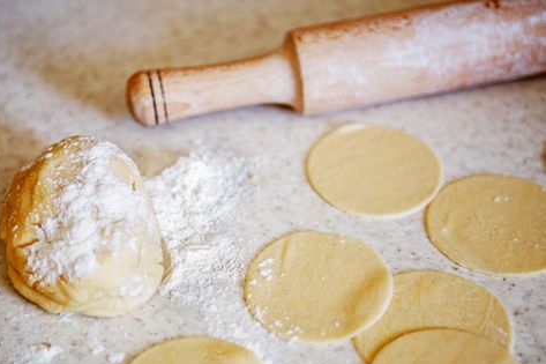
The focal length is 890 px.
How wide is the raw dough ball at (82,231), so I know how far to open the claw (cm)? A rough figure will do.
9 centimeters
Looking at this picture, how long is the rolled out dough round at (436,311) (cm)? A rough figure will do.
7 centimeters
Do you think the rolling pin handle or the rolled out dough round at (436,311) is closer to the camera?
the rolled out dough round
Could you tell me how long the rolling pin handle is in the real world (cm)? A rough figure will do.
10 centimeters
